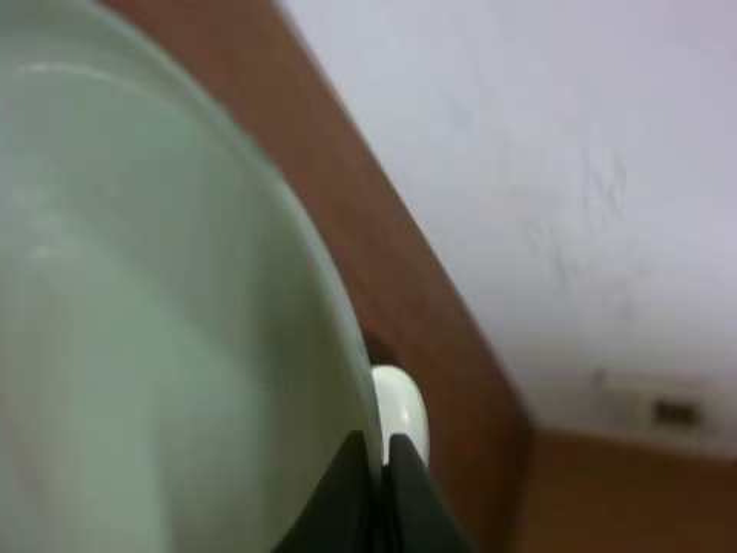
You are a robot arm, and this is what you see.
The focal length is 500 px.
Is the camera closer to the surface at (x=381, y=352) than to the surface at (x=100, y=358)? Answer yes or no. No.
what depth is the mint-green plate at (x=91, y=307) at Approximately 133 millimeters.
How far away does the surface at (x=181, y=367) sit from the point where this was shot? Approximately 125 millimeters.
